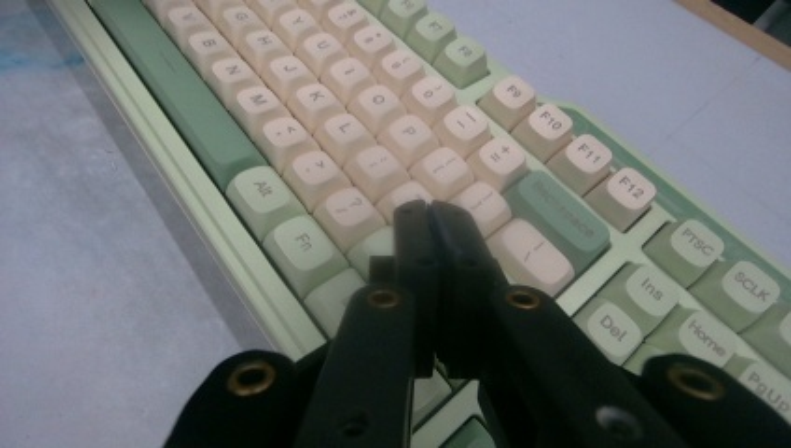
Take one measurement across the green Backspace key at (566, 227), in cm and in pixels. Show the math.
Physical size ≈ 3.6 cm
Endpoints: (523, 180), (596, 260)
Size in pixels = √((596 − 523)² + (260 − 180)²) = 108 px
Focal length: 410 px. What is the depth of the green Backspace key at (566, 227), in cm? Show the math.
Depth = focal length × physical size ÷ size in pixels = 410 × 3.6 ÷ 108 = 13.7 cm
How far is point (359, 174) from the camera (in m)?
0.139
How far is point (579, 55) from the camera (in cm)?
25.4
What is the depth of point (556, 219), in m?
0.135
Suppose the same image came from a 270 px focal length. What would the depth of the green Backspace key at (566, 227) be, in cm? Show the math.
Depth = focal length × physical size ÷ size in pixels = 270 × 3.6 ÷ 108 = 9.0 cm
